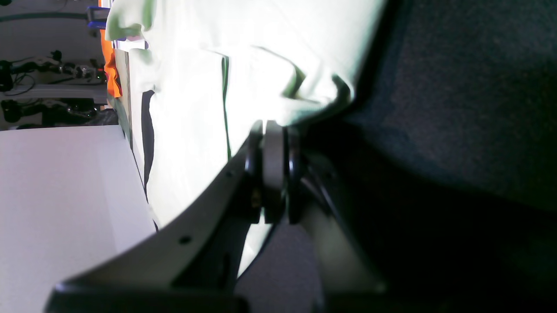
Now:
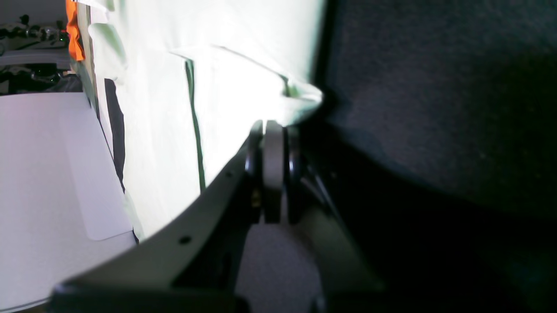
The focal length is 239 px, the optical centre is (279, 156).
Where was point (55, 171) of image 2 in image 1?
[91, 199]
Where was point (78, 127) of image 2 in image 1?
[113, 156]
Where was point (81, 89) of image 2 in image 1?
[117, 122]
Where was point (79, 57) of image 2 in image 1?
[117, 94]
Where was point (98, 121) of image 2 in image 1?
[131, 150]
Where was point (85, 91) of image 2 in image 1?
[120, 123]
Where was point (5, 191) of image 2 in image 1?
[47, 218]
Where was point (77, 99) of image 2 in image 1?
[113, 130]
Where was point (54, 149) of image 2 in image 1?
[91, 177]
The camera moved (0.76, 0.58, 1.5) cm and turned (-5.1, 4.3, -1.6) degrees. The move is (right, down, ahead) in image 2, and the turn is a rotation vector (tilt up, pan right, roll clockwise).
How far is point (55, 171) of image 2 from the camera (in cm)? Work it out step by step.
In image 1: (91, 199)
Lens distortion: small
Without the rotation = (91, 199) rotated by (5.1, -4.3, 1.6) degrees = (62, 174)
Shift in x = 62 - 55 = 7 px, too small to triangulate
Depth ~ 56.7 cm
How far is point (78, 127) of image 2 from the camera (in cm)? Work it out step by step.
In image 1: (113, 156)
Lens distortion: small
Without the rotation = (113, 156) rotated by (5.1, -4.3, 1.6) degrees = (84, 129)
Shift in x = 84 - 78 = 6 px, too small to triangulate
Depth ~ 63.1 cm
